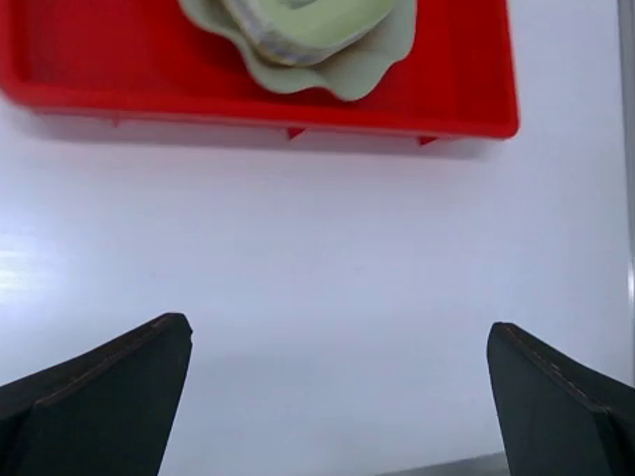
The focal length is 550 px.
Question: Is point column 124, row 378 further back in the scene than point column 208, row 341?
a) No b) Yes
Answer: a

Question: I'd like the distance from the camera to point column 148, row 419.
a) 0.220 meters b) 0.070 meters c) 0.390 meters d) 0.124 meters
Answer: d

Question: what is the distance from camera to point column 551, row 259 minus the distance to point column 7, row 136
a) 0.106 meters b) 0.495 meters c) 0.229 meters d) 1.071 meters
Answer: c

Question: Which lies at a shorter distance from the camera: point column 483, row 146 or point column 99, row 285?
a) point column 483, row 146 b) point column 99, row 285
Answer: b

